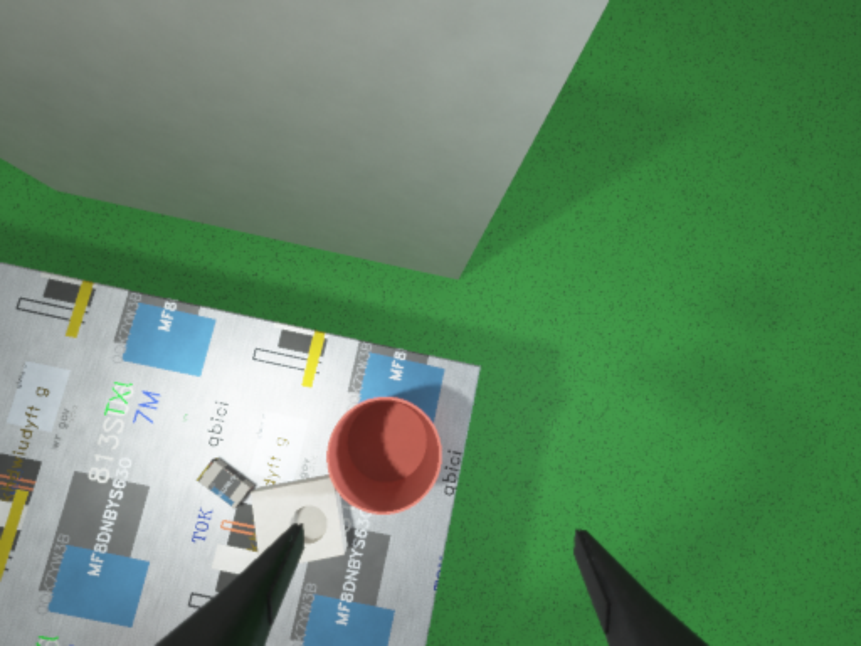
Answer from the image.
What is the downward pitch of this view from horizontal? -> ~82 deg
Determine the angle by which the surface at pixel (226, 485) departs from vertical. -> ~89 deg
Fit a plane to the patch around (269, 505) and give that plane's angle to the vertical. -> ~90 deg
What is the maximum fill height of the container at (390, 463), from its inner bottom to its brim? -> ~128 millimeters
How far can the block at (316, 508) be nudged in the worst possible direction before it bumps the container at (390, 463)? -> ~18 millimeters
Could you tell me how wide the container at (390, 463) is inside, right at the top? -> ~101 millimeters
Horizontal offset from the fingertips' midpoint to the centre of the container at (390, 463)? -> ~29 millimeters
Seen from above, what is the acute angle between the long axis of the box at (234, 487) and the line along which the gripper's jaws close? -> ~35 deg
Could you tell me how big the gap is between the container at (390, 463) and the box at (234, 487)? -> ~110 millimeters
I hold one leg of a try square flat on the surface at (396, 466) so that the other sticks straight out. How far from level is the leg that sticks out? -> ~90 deg
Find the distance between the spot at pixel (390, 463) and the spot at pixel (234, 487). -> ~175 millimeters
